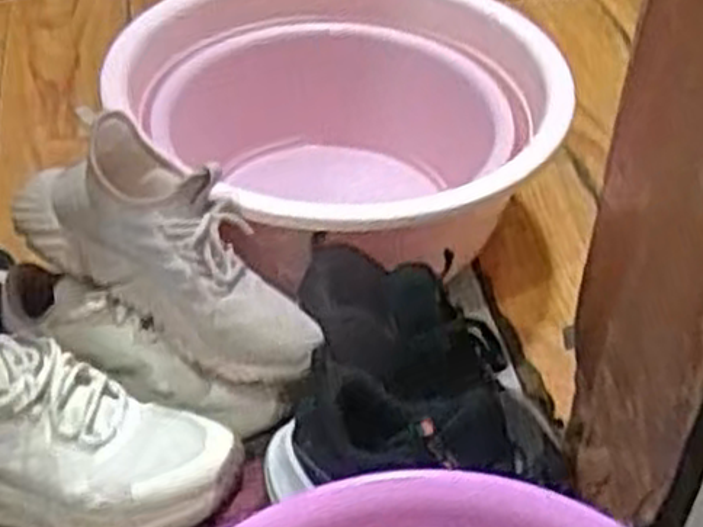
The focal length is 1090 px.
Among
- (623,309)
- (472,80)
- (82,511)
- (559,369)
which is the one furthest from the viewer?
(472,80)

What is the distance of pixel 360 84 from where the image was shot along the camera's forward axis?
1044 mm

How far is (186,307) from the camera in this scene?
2.429 ft

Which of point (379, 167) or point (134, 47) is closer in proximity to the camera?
point (134, 47)

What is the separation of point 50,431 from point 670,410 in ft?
1.279

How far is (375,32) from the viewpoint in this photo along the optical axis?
103.5 centimetres

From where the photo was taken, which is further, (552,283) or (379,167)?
(379,167)

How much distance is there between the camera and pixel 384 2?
3.428 ft

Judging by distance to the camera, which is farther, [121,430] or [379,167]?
[379,167]

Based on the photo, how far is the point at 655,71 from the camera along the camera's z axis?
1.939 ft

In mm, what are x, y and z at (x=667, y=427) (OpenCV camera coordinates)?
(170, 88, 593)

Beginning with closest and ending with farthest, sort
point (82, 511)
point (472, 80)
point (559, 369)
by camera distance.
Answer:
point (82, 511) → point (559, 369) → point (472, 80)

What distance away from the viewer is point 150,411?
0.745m

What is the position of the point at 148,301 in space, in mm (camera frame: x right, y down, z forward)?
(-142, 26, 757)

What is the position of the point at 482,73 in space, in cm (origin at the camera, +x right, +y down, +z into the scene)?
(12.3, -17.8, 102.6)

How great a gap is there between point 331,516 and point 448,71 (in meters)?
0.594

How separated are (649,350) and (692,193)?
0.094m

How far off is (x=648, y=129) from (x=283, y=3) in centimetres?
51.4

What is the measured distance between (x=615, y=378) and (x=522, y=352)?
26.1cm

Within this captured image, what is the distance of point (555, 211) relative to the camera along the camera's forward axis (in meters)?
1.110

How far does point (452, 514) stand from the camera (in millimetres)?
547

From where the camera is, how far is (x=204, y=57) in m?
1.008

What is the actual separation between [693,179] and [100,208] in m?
0.387
